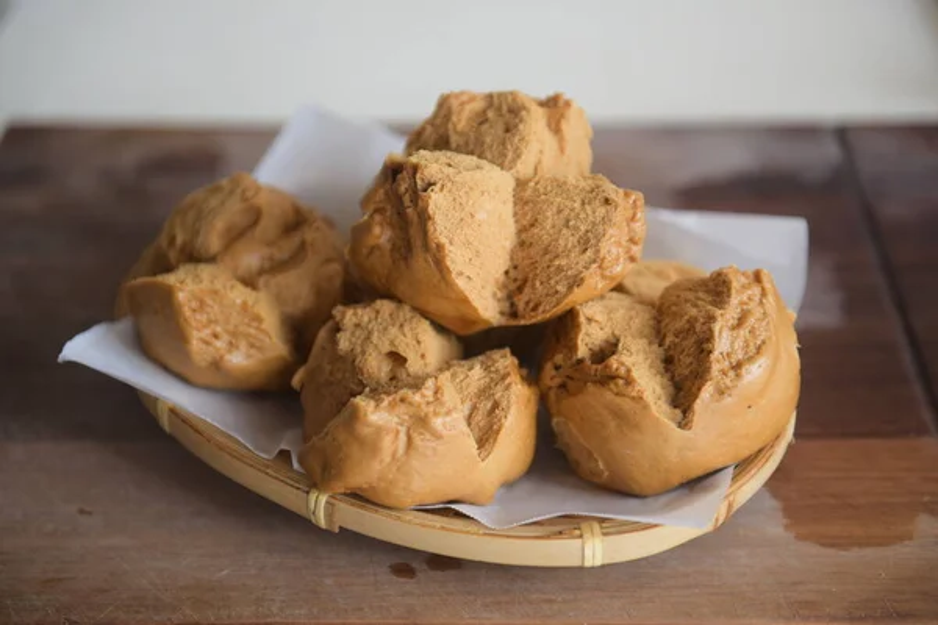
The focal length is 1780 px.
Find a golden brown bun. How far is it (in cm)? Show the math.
Pixel: (493, 239)
Endpoints: (352, 236), (640, 246)
Span in pixels = sqrt((640 - 352)^2 + (246 - 236)^2) = 288 px
Real span: about 7.7 cm
Distance = focal length * real span / span in pixels = 1780 * 7.7 / 288 = 47.6 cm
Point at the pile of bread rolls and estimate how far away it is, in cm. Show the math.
Pixel: (469, 317)
Endpoints: (132, 271), (798, 360)
Span in pixels = sqrt((798 - 132)^2 + (360 - 271)^2) = 672 px
Real span: about 18.1 cm
Distance = focal length * real span / span in pixels = 1780 * 18.1 / 672 = 47.9 cm
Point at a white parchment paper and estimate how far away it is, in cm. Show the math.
Pixel: (335, 188)
Endpoints: (66, 344), (798, 307)
Span in pixels = sqrt((798 - 66)^2 + (344 - 307)^2) = 733 px
Real span: about 22.9 cm
Distance = focal length * real span / span in pixels = 1780 * 22.9 / 733 = 55.6 cm
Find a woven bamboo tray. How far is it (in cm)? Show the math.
Pixel: (446, 521)
Endpoints: (160, 422), (718, 525)
Span in pixels = sqrt((718 - 160)^2 + (525 - 422)^2) = 567 px
Real span: about 15.0 cm
Distance = focal length * real span / span in pixels = 1780 * 15.0 / 567 = 47.1 cm
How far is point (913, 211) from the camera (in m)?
0.62
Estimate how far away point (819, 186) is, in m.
0.64
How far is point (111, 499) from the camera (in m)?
0.51
